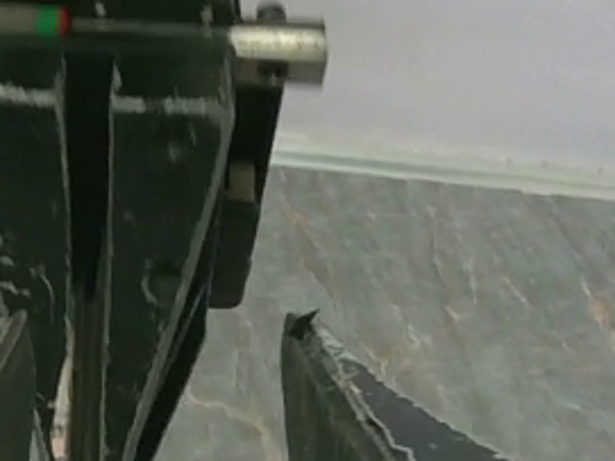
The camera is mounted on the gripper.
Question: Determine whether the point at (1, 155) is positioned at a distance of less than 36 cm from the camera. Answer in JSON.
Answer: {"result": true}

Question: Determine whether the point at (98, 132) is positioned at a distance of less than 9 cm from the camera. Answer in JSON.
Answer: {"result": false}

Question: Determine whether the point at (402, 246) is positioned at a distance of less than 30 cm from the camera. Answer in JSON.
Answer: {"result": false}

